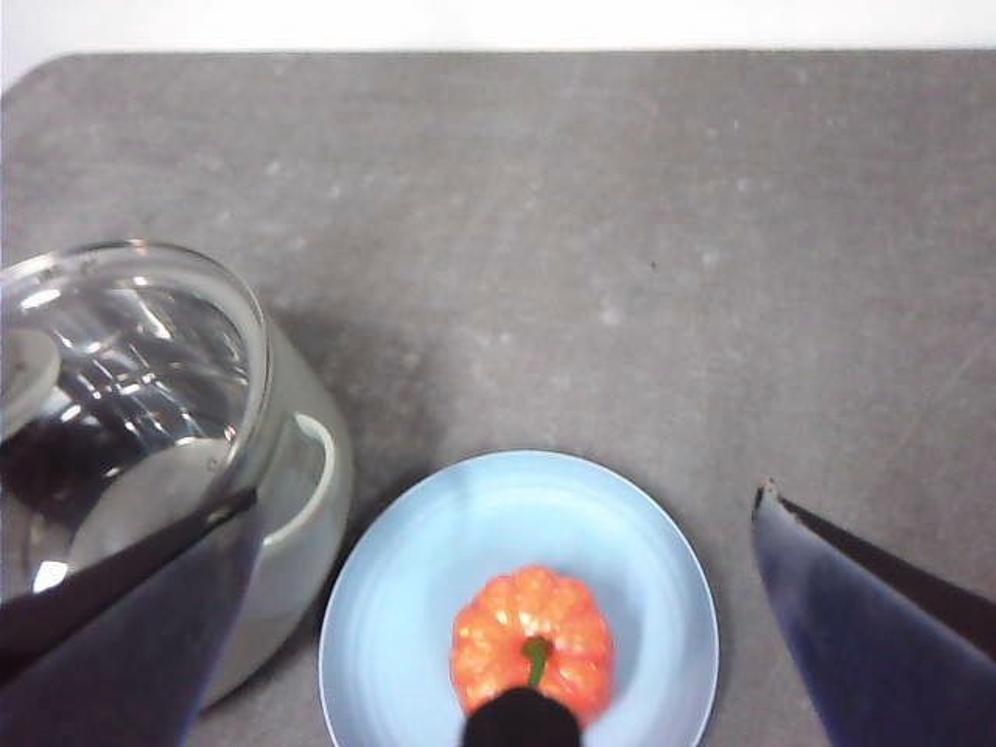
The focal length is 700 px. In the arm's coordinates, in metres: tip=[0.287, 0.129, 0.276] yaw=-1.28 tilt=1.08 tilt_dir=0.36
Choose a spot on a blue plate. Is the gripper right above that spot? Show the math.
Blue plate: at (492, 514)
Going straight down, the gripper lands: below the picture
Offset right in the picture ≈ -0.039 m
Offset up in the picture ≈ 0.137 m
Picture right, in the arm's axes = (cos(yaw), sin(yaw)) = (cos(-1.28), sin(-1.28)) = (0.287, -0.958)
Picture up, in the arm's axes = (-sin(yaw), cos(yaw)) = (0.958, 0.287)
Move = offset right · picture right + offset up · picture up = -0.039 · (0.287, -0.958) + 0.137 · (0.958, 0.287) = (0.120, 0.077) m
Target = tip + move = (0.287, 0.129) + (0.120, 0.077) = (0.407, 0.206) m
Length of the move = √(0.120² + 0.077²) = 0.143 m
Lined up (within 0.02 m)? 0.143 ≥ 0.02, so no
